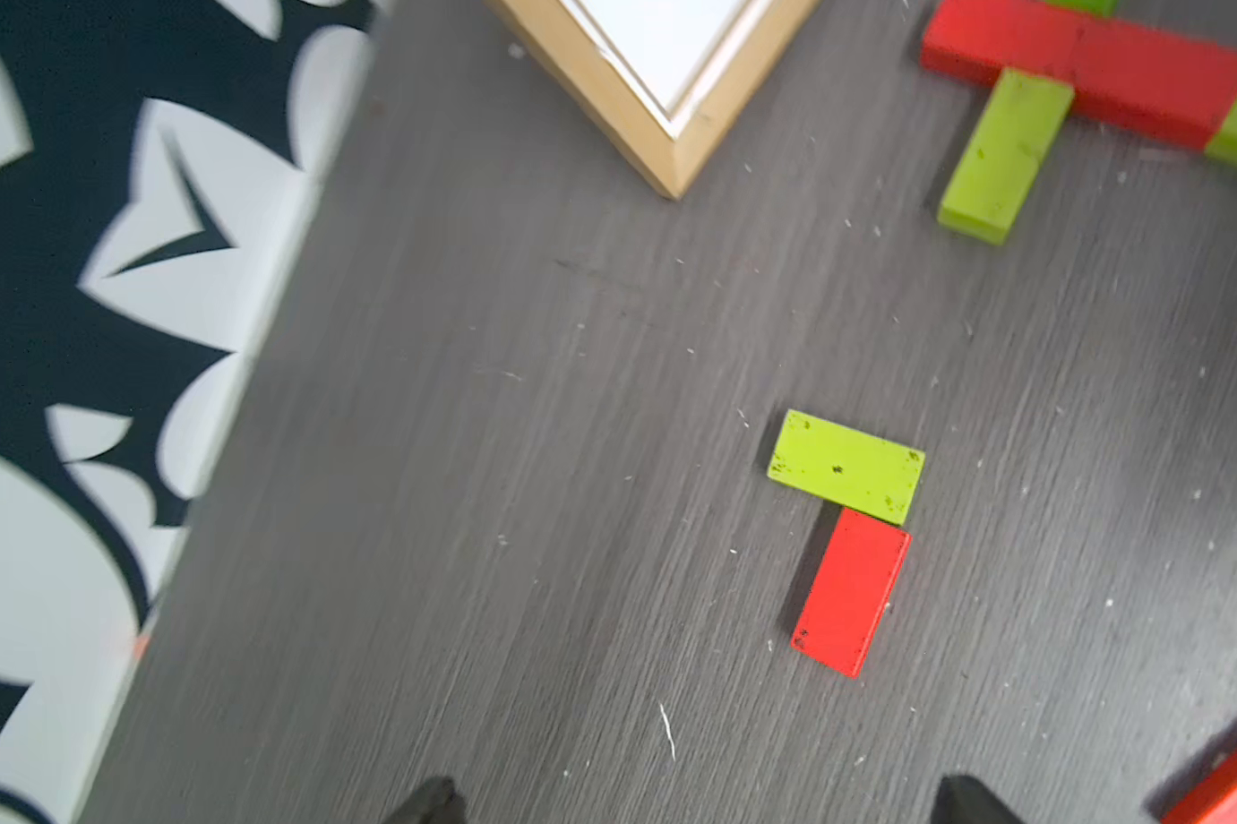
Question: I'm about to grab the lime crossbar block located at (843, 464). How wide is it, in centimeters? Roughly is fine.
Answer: approximately 3cm

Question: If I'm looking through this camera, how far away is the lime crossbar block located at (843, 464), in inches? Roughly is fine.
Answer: approximately 10in

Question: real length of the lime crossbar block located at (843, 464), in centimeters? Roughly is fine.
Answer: approximately 6cm

